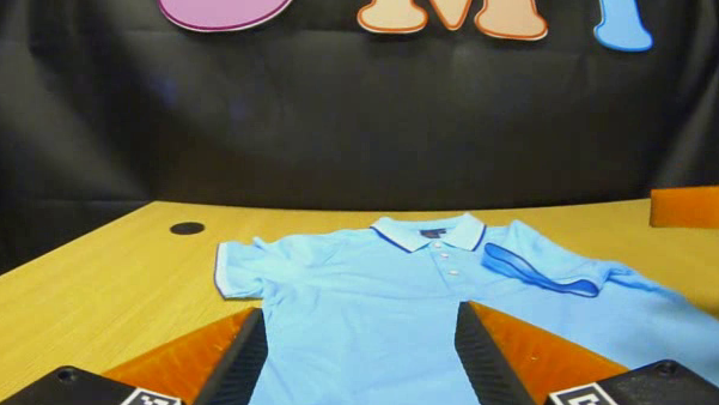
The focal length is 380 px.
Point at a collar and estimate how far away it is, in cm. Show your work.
Position in the image: (463, 227)
Edges: (381, 235), (484, 231)
Span in pixels = √((484 − 381)² + (235 − 231)²) = 103 px
Actual span ≈ 14.3 cm
Depth = focal length × actual span ÷ span in pixels = 380 × 14.3 ÷ 103 = 52.8 cm
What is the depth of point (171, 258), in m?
0.395
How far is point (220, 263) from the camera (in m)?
0.392
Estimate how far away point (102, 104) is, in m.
0.591
